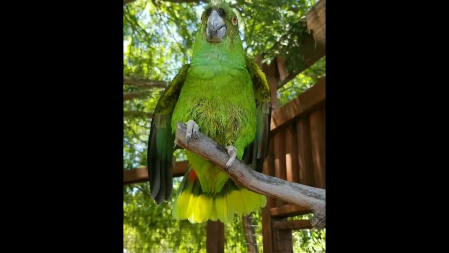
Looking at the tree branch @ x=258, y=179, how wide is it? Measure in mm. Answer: 25 mm
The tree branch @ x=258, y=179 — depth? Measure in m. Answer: 0.713 m
